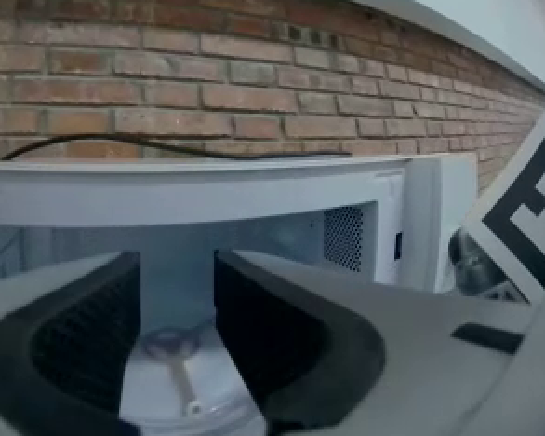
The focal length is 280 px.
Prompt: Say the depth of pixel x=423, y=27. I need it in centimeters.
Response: It's about 84.6 cm away.

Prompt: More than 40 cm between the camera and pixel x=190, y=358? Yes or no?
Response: no

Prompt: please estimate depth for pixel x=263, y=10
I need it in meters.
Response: Pixel x=263, y=10 sits about 0.551 m away.

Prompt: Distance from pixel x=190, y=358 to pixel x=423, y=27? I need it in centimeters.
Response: Roughly 114.1 cm in a straight line.

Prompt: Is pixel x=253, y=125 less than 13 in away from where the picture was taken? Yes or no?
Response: no

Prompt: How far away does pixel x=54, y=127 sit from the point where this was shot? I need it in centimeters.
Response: I'd say 36.6 cm.

